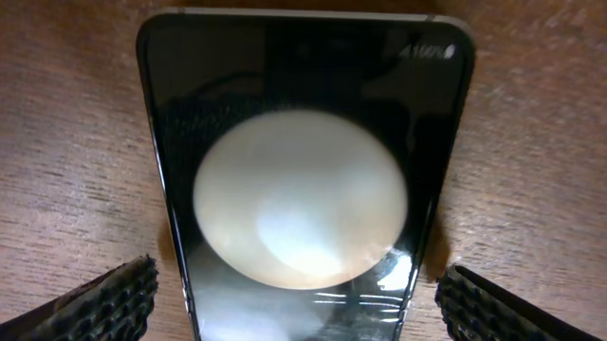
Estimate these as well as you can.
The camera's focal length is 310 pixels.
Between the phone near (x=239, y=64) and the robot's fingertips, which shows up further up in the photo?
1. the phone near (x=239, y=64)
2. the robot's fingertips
1

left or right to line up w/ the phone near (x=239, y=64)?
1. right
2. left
2

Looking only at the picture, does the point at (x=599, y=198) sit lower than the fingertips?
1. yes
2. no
2

